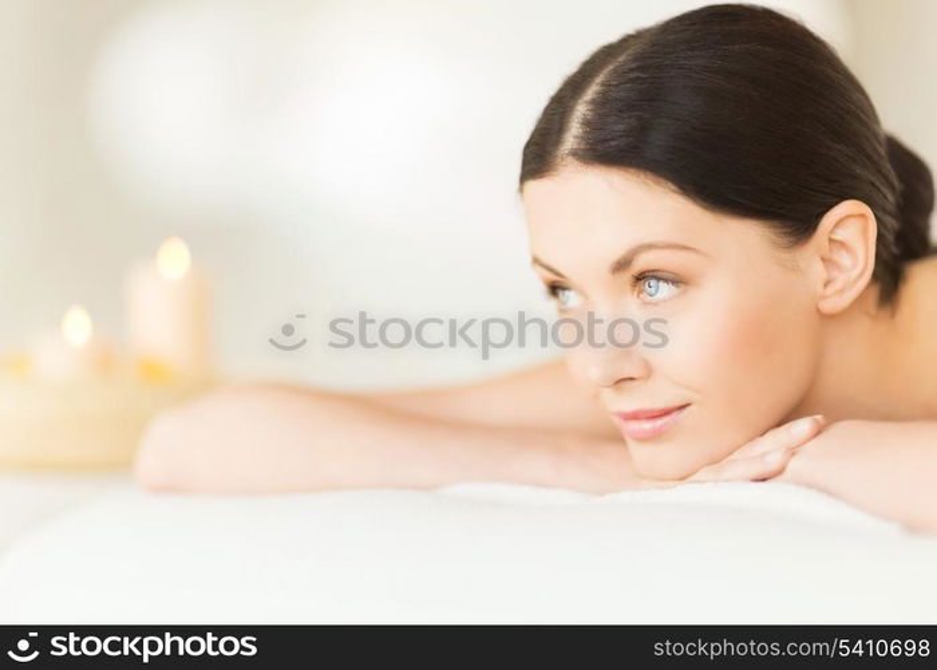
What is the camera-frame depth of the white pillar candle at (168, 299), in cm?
165.2
